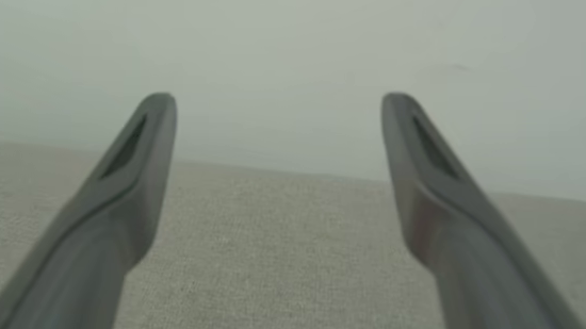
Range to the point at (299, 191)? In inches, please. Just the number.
18.6

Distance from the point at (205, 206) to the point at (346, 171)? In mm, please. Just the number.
279

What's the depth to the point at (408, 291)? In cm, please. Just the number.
36.0

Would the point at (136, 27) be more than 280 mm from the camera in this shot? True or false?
true

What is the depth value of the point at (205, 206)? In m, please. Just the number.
0.433

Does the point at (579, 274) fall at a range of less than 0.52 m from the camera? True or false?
true

